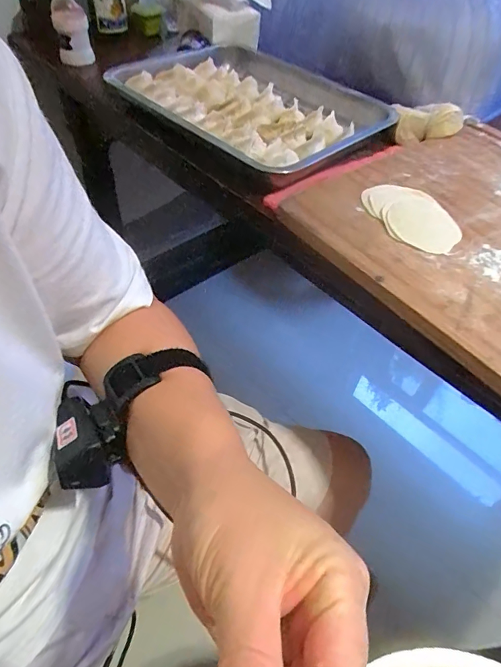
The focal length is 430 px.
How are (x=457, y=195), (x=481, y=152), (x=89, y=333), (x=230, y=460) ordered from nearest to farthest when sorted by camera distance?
(x=230, y=460), (x=89, y=333), (x=457, y=195), (x=481, y=152)

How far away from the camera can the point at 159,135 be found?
22.87 inches

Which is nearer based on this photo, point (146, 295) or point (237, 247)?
point (146, 295)

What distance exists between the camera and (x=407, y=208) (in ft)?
1.493

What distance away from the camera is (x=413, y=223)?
436 mm

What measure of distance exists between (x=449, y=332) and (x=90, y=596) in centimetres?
36.1

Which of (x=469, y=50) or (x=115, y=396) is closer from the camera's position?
(x=115, y=396)

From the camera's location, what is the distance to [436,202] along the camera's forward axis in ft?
1.545

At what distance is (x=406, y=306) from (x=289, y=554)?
0.863 ft

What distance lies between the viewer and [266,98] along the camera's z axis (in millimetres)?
648

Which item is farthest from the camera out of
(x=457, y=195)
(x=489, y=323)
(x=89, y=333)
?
(x=457, y=195)

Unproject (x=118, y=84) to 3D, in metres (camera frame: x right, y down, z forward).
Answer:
(-0.183, -0.346, 0.591)

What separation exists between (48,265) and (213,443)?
0.472ft

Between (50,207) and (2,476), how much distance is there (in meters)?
0.159

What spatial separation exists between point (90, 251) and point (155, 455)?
0.469ft

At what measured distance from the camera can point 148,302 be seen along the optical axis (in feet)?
1.099

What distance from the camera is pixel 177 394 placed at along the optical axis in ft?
0.862

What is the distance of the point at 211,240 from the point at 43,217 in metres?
1.183

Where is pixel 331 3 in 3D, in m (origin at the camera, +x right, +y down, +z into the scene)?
(0.154, -0.627, 0.807)

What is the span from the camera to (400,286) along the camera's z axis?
38.4 centimetres

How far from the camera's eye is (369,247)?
420 millimetres

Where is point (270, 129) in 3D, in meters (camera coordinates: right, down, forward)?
(0.028, -0.279, 0.582)

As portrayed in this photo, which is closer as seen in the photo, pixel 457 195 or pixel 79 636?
pixel 79 636
